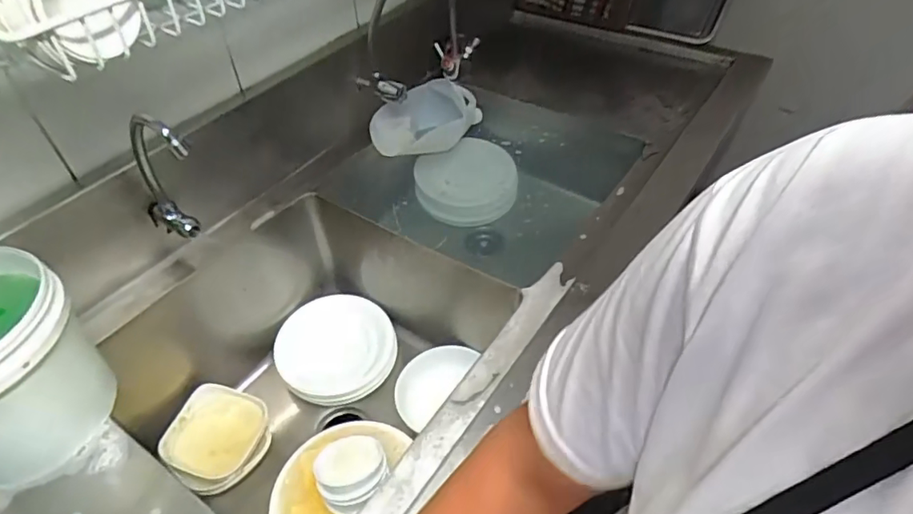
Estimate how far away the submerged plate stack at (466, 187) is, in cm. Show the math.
Endpoints: (414, 181), (518, 181)
Real span: about 22.7 cm
Span in the image = 518 - 414 = 104 px
Focal length: about 550 px
Distance = focal length * real span / span in the image = 550 * 22.7 / 104 = 120.0 cm
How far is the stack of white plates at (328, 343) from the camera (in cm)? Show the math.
Endpoints: (273, 350), (397, 350)
Real span: about 25.0 cm
Span in the image = 397 - 273 = 124 px
Distance = focal length * real span / span in the image = 550 * 25.0 / 124 = 110.9 cm
